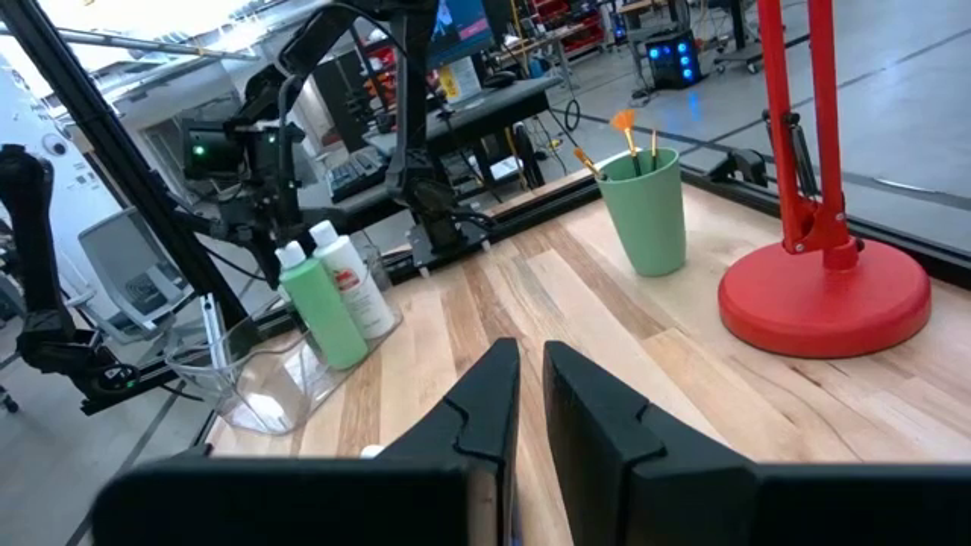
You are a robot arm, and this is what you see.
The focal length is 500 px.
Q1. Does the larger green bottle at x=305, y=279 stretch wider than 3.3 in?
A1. no

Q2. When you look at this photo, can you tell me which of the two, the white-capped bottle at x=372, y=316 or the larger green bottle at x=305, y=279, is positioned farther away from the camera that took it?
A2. white-capped bottle

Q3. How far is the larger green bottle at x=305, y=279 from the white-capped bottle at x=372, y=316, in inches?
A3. 4.5

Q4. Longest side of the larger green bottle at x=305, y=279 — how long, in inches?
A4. 6.4

